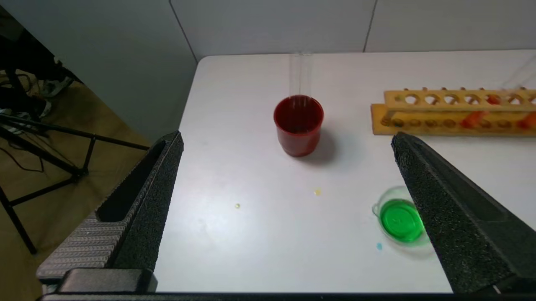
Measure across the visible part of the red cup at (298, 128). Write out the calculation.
Actual size ≈ 10.8 cm
Endpoints: (298, 95), (298, 156)
Size in the image = 156 − 95 = 61 px
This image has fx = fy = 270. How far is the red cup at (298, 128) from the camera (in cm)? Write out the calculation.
Distance from the camera = focal length × actual size / size in the image = 270 × 10.8 / 61 = 47.8 cm
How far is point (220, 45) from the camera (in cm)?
64.3
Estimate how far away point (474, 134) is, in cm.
48.0
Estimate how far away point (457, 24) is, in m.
0.53
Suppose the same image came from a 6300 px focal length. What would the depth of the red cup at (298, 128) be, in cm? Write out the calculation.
Distance from the camera = focal length × actual size / size in the image = 6300 × 10.8 / 61 = 1115.4 cm
